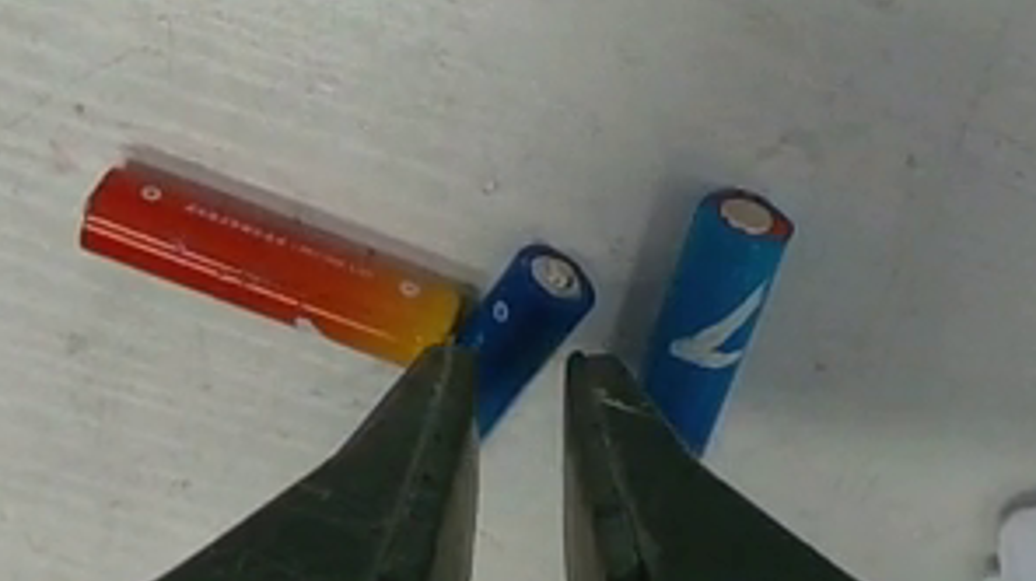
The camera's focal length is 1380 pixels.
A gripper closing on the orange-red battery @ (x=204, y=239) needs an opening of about 1cm.
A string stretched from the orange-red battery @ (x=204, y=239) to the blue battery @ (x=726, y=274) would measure 6cm.
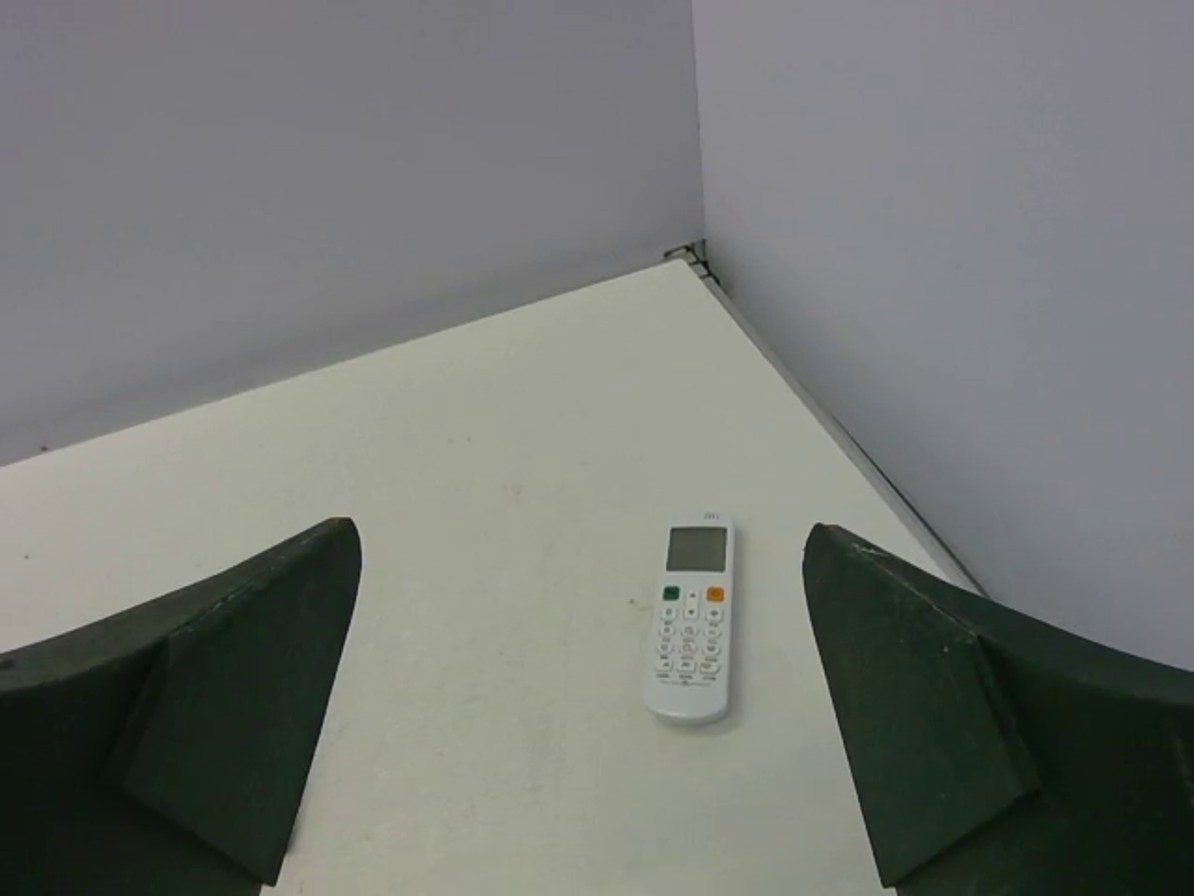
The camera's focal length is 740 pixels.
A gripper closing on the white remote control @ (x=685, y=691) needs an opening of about 4cm.
